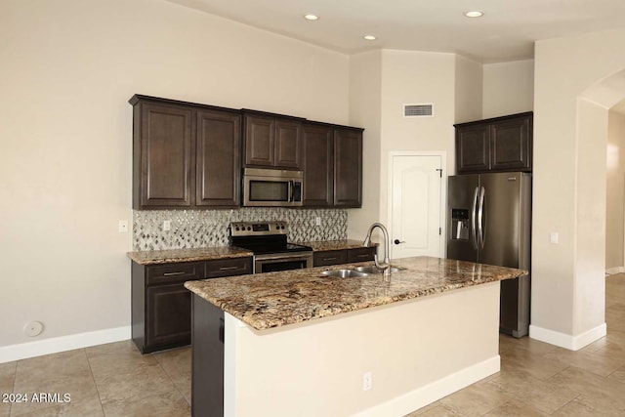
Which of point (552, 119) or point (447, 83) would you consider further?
point (447, 83)

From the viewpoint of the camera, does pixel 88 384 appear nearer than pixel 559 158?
Yes

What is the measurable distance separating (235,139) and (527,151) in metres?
3.23

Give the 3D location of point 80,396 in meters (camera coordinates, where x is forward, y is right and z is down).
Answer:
(3.01, -1.69, 1.37)

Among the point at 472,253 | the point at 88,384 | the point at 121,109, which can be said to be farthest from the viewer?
the point at 472,253

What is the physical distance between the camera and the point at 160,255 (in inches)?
159

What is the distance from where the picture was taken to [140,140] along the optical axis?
3.93 meters

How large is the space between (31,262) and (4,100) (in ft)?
4.75

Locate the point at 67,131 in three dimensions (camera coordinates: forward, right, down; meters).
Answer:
(3.90, -2.31, -0.73)

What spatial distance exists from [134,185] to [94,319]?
4.54 feet

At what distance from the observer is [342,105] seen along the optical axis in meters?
5.87

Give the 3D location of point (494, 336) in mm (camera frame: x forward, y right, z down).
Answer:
(3545, 1560, 1096)

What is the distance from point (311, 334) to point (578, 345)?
11.1 feet

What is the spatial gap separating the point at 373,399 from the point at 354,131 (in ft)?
12.0

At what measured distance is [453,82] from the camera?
5.34 meters

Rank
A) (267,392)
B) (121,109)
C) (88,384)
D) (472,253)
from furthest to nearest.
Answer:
(472,253) > (121,109) > (88,384) > (267,392)

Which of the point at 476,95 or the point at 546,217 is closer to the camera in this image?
the point at 546,217

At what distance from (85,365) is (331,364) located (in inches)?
93.5

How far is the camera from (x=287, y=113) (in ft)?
17.4

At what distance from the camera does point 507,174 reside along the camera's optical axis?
15.0 feet

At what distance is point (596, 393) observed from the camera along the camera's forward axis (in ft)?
10.6

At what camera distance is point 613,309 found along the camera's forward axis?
5766 mm

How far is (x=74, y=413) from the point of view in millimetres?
2785
